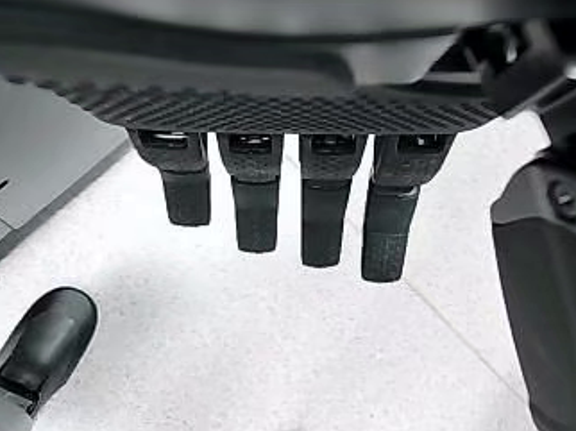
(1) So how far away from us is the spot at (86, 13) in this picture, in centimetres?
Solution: 5.5 centimetres
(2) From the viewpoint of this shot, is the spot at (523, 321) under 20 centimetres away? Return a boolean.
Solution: true
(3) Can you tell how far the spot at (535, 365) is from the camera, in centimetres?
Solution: 7.4 centimetres
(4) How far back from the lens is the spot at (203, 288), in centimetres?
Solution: 59.5 centimetres
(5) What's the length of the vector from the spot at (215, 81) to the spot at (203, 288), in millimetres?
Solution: 545 millimetres
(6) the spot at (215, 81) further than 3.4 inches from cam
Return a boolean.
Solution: false
